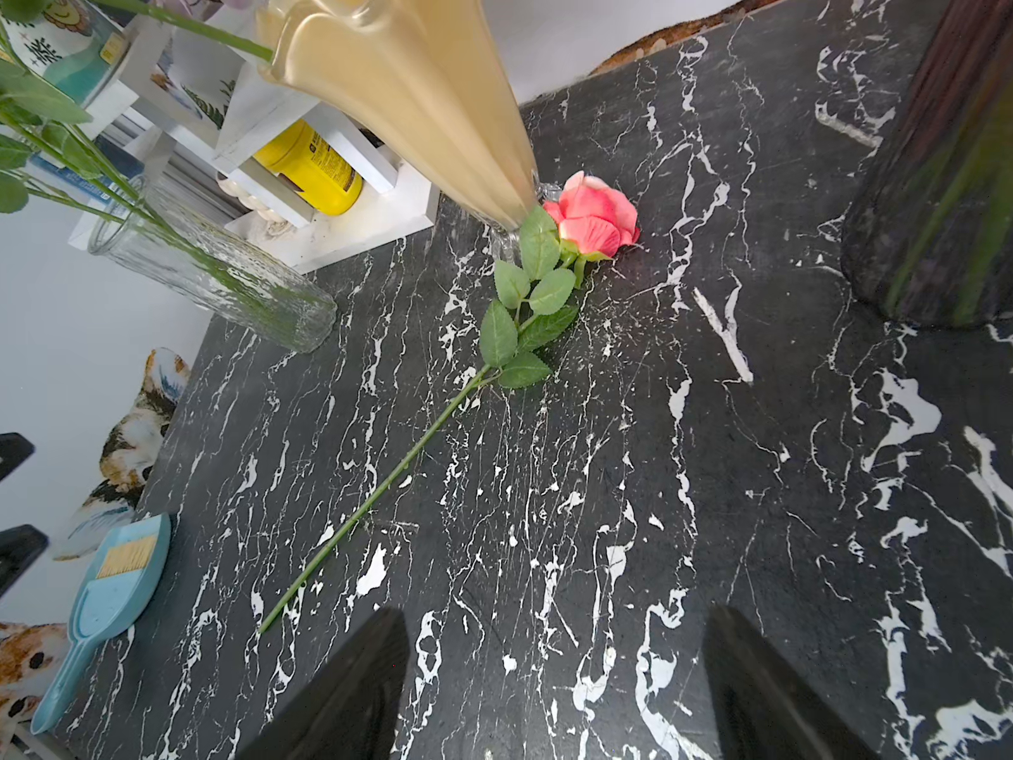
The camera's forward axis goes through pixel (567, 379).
### Compute the position of the leaf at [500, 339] relative to the camera in mm. Axis convention: x right, y down, z forward.
(-48, -36, 363)

### Output the position of the pink rose relative to the camera: x, y, z in mm, axes x right, y down, z forward.
(29, -125, 332)

